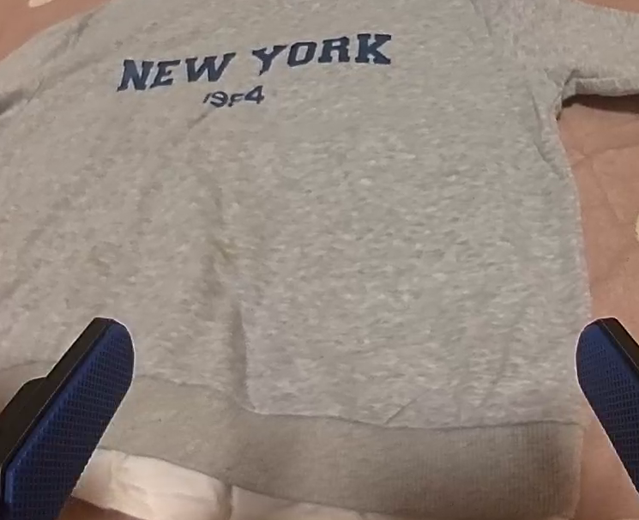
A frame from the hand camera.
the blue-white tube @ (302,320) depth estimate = no blue-white tube visible
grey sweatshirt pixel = (276,202)
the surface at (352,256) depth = 0.262 metres
